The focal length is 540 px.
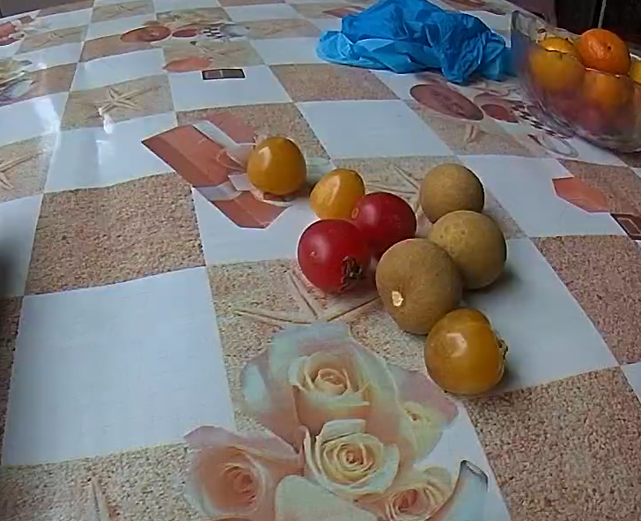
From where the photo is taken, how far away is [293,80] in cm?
32.1

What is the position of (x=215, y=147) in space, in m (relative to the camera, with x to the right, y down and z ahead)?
(-0.047, -0.053, 0.246)

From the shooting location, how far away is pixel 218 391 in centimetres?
14.0

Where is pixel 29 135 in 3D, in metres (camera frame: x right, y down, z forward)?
(-0.152, -0.075, 0.260)

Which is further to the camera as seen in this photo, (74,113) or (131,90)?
(131,90)

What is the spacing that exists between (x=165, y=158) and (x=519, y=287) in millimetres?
158

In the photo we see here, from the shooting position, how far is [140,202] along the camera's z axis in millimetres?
208

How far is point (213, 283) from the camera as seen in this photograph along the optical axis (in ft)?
0.568

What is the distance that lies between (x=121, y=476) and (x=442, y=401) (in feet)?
0.290

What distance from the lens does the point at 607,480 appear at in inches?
5.08

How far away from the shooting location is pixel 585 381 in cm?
15.6

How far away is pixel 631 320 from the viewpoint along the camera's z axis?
0.596ft

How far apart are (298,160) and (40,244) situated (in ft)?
0.340

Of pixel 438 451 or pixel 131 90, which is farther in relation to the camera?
pixel 131 90

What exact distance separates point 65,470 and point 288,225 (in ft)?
0.389

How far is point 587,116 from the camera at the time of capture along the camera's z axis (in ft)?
0.949

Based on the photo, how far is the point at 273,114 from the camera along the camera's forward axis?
0.916ft

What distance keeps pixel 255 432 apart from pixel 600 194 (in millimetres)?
219

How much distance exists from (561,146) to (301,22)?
0.833ft

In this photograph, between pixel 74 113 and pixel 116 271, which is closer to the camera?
pixel 116 271

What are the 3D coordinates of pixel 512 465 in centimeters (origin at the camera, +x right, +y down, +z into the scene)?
(5.3, 5.1, 13.2)

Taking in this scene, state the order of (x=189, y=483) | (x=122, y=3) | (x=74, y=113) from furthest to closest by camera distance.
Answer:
(x=122, y=3), (x=74, y=113), (x=189, y=483)

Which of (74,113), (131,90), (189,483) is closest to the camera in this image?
(189,483)
